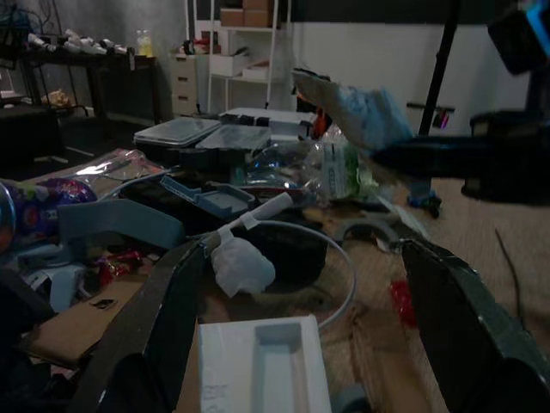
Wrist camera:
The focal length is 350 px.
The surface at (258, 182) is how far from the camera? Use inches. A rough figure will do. 16
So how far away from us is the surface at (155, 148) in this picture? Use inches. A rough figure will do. 20
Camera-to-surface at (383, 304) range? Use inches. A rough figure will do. 11
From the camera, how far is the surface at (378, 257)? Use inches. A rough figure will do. 14
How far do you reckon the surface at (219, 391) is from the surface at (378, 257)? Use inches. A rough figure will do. 8
